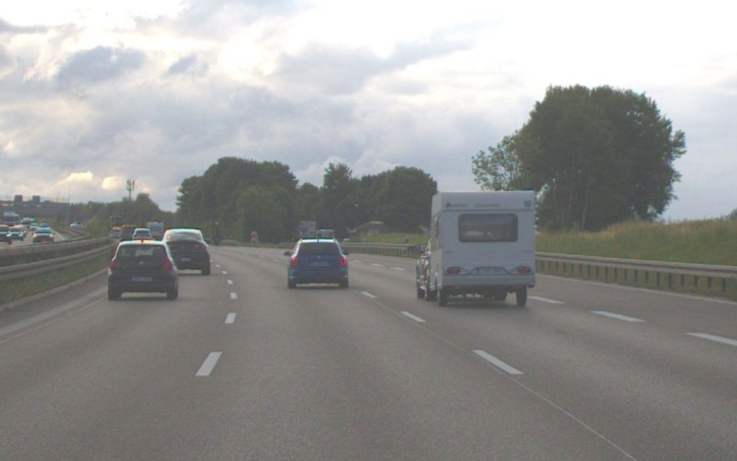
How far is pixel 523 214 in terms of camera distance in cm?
5422

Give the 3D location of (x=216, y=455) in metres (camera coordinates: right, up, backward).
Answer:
(-1.07, -1.57, -18.01)

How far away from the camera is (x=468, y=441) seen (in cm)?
1932

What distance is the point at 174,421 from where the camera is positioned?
70.8 feet

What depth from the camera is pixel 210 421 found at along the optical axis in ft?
70.7

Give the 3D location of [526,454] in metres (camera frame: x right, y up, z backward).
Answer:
(1.11, -1.56, -18.02)

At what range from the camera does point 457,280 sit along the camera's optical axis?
186ft

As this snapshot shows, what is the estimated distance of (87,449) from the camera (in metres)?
18.8

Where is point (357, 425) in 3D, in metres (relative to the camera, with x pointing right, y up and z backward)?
(-0.09, -1.56, -20.66)

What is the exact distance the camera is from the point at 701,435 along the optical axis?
64.4ft

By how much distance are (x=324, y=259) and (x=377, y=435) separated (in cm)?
5243

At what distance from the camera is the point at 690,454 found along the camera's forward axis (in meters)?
17.9

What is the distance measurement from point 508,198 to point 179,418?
32.9 metres

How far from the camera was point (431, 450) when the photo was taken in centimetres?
1846
